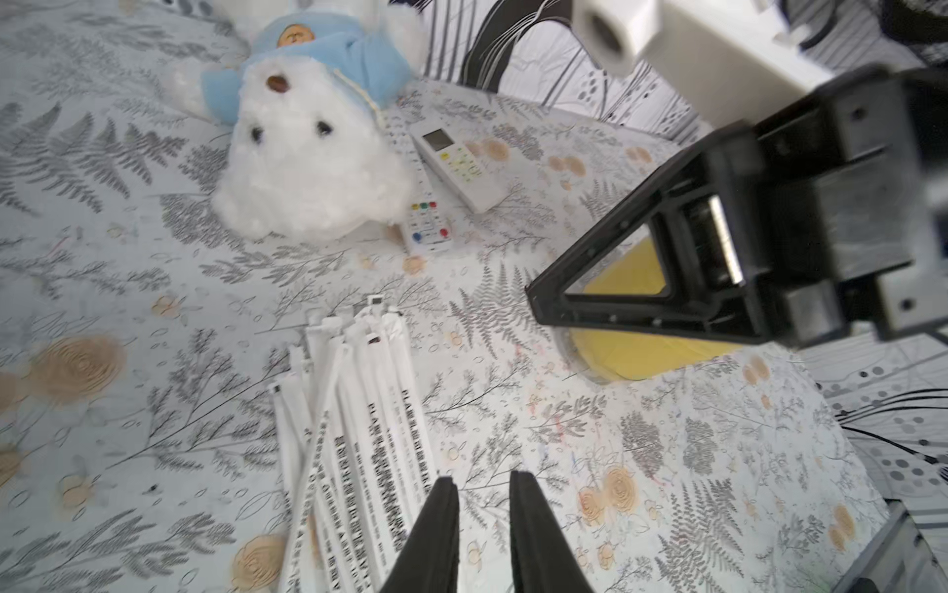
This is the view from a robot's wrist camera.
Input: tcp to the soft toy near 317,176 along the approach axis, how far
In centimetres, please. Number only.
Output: 18.7
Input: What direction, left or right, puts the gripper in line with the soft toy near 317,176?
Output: left
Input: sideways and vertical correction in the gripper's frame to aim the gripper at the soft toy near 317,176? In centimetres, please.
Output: left by 11.6, then up by 5.3
